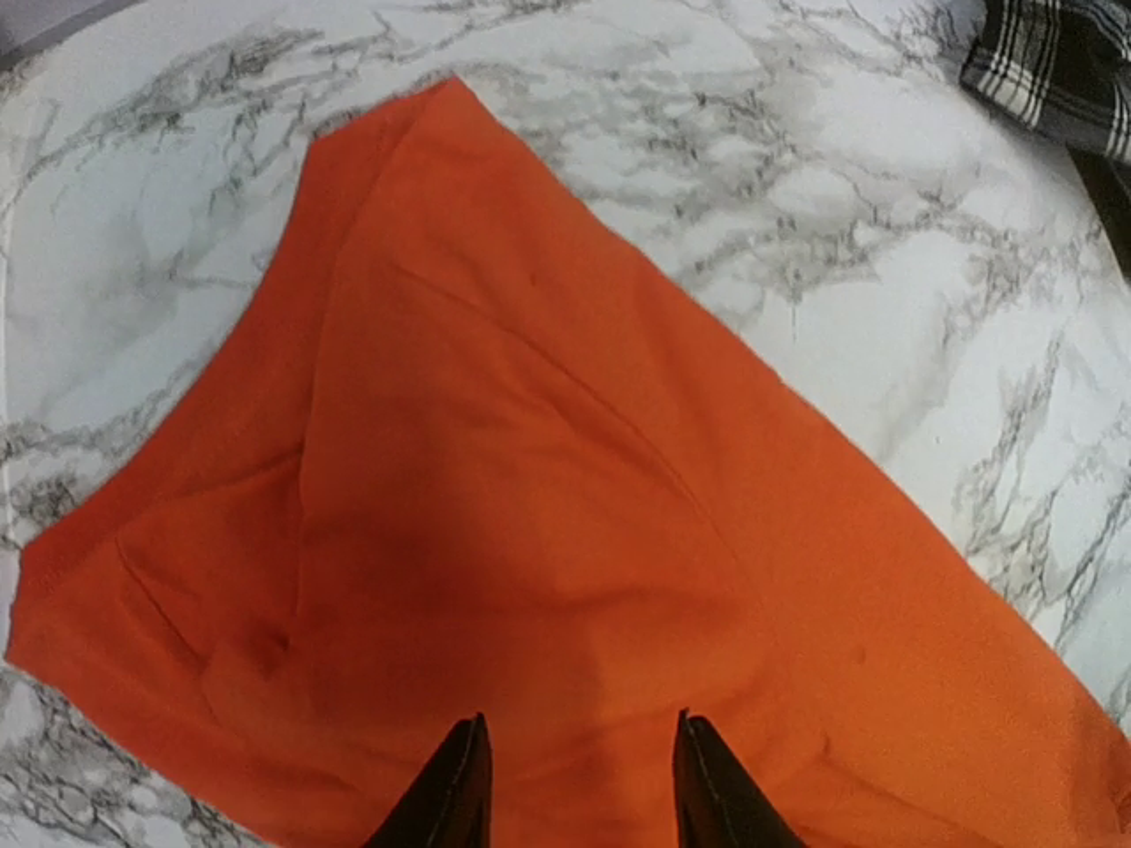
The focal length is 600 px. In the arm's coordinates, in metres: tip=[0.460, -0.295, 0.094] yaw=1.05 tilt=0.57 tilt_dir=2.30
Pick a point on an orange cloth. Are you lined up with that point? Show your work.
Orange cloth: pixel (472, 472)
Spot straight below the gripper: (534, 649)
Error right in the image ≈ -0.016 m
Error up in the image ≈ 0.052 m
Image right, in the arm's axes = (cos(yaw), sin(yaw)) = (cos(1.05), sin(1.05)) = (0.498, 0.867)
Image up, in the arm's axes = (-sin(yaw), cos(yaw)) = (-0.867, 0.498)
Move = error right × image right + error up × image up = -0.016 × (0.498, 0.867) + 0.052 × (-0.867, 0.498) = (-0.053, 0.012) m
Goal = tip + move = (0.460, -0.295) + (-0.053, 0.012) = (0.407, -0.283) m
Length of the move = √((-0.053)² + 0.012²) = 0.054 m
Lined up (within 0.02 m)? 0.054 ≥ 0.02, so no
